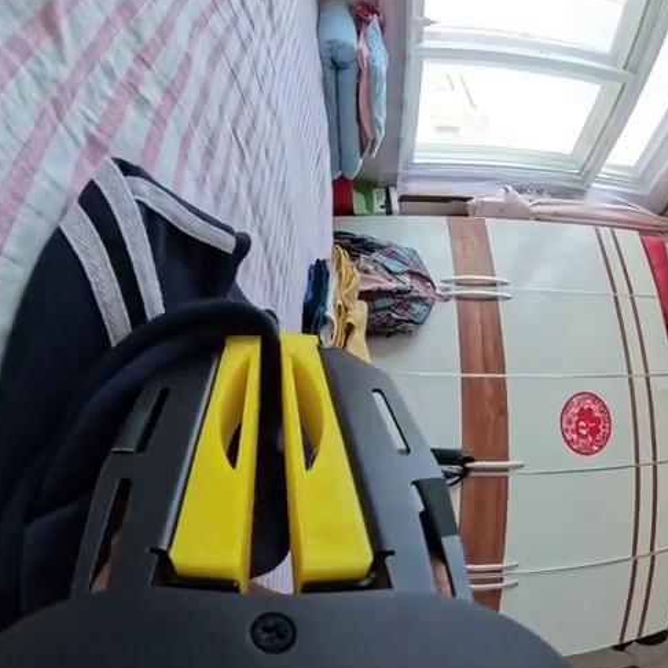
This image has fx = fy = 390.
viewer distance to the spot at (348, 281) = 1.47 m
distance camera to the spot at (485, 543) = 2.38 m
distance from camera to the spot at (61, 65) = 0.19 m
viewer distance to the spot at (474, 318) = 2.99 m
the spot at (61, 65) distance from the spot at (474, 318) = 3.09 m
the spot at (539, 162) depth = 3.54 m
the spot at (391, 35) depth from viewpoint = 2.14 m
